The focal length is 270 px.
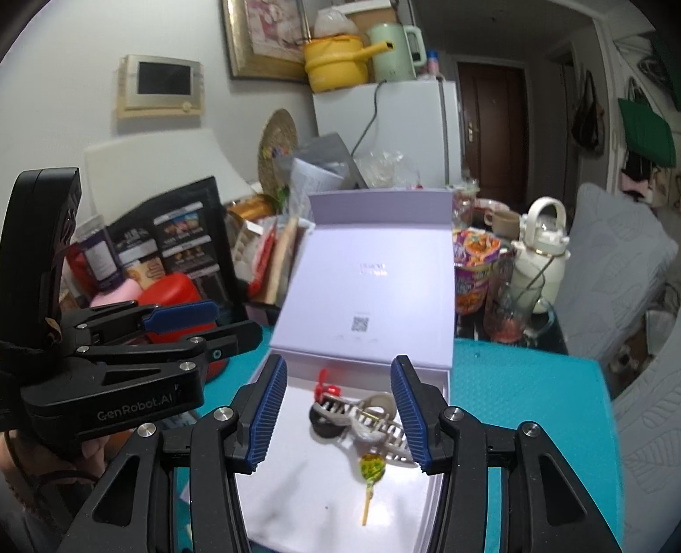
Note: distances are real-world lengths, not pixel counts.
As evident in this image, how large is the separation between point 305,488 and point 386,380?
155 mm

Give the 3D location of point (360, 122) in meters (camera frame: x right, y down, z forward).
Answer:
(0.070, -0.535, 0.830)

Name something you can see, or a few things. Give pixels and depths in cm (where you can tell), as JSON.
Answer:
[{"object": "hair clip", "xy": [370, 418], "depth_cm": 22.7}, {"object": "lollipop", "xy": [370, 466], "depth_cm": 21.4}, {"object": "black ring", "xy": [323, 422]}]

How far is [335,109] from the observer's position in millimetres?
834

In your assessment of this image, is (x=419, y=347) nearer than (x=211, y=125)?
Yes

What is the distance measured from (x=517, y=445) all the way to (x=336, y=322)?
275 millimetres

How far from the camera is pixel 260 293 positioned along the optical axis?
41.6 cm

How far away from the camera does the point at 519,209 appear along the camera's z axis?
2908 millimetres

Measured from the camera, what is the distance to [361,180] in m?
0.559

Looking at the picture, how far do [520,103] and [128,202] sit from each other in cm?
391.2

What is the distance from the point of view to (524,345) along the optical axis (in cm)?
34.1

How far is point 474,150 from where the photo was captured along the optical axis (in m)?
3.000

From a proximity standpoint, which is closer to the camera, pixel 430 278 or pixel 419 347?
pixel 419 347

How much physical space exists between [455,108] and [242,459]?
37.87 inches

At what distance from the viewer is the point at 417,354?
280 mm

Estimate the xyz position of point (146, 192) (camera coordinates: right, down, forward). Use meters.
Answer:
(-0.386, -0.175, 0.425)

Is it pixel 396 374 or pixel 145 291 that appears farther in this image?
pixel 145 291

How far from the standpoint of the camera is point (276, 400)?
0.100 m
